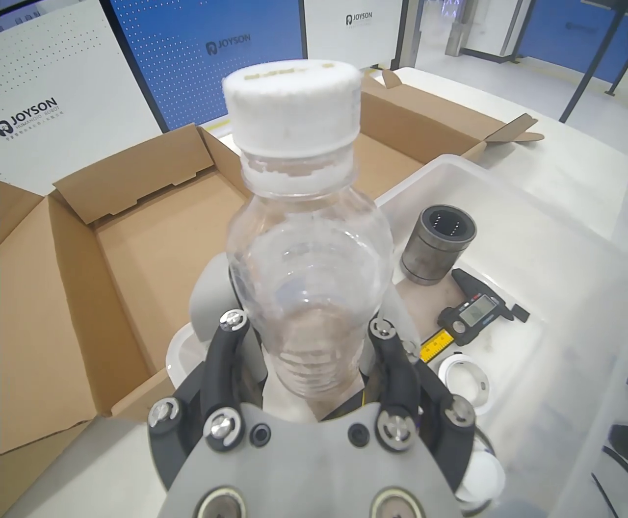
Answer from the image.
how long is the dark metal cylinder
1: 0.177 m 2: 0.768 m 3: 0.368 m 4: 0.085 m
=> 4: 0.085 m
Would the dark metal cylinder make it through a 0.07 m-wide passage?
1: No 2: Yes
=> 2: Yes
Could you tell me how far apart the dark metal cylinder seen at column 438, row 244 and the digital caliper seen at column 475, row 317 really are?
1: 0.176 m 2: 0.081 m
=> 2: 0.081 m
